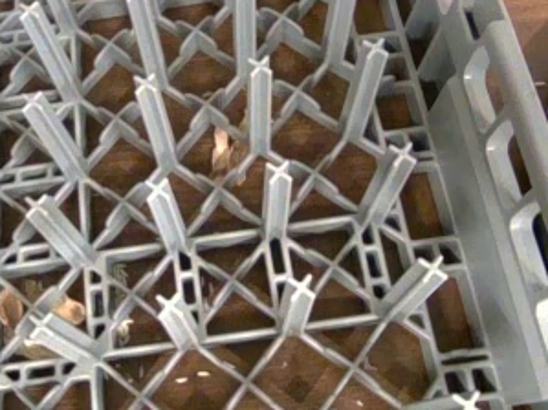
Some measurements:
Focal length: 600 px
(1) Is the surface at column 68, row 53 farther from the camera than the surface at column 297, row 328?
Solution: yes
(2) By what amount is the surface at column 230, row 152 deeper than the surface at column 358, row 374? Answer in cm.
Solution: 5.3
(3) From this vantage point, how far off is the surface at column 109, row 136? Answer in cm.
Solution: 34.9
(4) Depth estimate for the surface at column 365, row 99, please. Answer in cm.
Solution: 31.4
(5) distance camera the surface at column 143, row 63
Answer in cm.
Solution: 34.0
